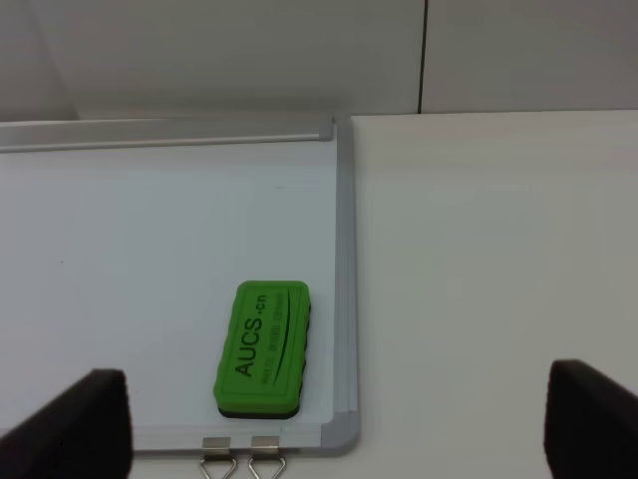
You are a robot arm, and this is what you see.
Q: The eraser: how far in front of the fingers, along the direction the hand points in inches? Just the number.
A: 10.4
